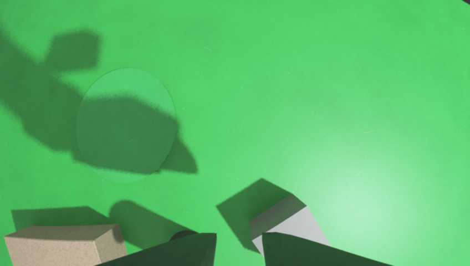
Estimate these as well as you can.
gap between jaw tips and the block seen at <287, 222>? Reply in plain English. From the fingertips, the distance to the block seen at <287, 222> comes to 4.5 cm.
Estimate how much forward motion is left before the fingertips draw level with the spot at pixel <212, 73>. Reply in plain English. The gripper's remaining advance to be level with the spot at pixel <212, 73> is 7.7 cm.
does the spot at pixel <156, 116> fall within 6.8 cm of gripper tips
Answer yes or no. No.
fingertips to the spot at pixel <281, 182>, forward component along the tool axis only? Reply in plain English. Only counting the approach direction, the spot at pixel <281, 182> is forward of the fingertip plane by 7.5 cm.
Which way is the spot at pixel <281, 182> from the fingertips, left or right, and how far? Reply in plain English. The left/right displacement of the spot at pixel <281, 182> relative to the tool tip is 3.4 cm right.
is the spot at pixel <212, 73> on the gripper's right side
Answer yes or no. No.
